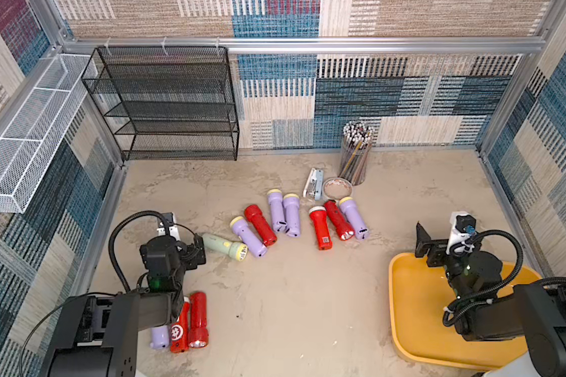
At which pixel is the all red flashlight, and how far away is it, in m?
(252, 212), 1.049 m
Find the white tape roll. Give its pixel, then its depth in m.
(335, 187), 1.128 m
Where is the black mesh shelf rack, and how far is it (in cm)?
(158, 102), 111.3 cm
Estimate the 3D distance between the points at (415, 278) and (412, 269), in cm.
3.1
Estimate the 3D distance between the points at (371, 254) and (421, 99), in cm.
49.0
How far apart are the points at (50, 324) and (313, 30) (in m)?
0.96
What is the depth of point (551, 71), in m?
0.95
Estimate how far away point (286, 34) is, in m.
0.96
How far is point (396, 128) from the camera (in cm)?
120.8
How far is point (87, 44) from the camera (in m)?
0.94
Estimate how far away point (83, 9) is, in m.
0.90
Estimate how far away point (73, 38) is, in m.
0.94
